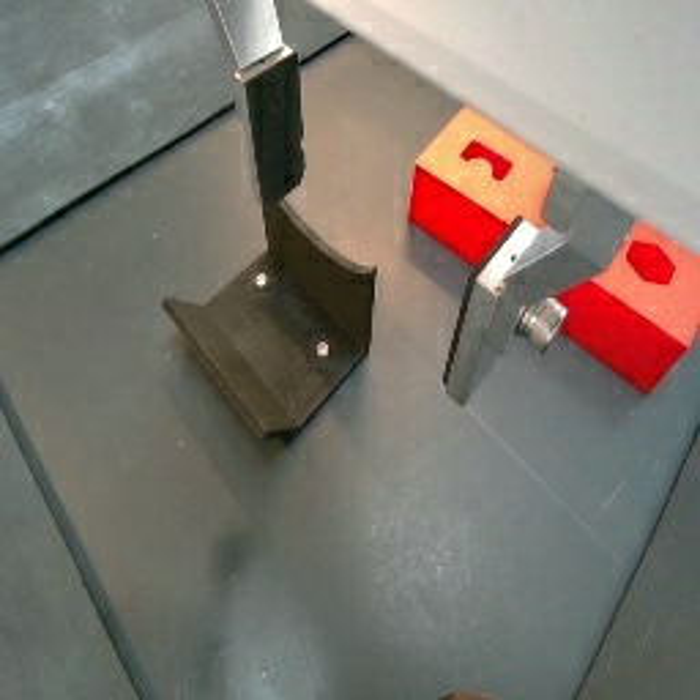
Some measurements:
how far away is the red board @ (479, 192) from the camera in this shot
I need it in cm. 35.4
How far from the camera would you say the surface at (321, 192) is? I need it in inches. 16.9
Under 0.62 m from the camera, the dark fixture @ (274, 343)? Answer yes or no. Yes
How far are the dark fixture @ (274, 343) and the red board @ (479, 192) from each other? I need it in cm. 19.3
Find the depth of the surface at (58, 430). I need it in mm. 314
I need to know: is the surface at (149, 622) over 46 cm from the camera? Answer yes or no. No
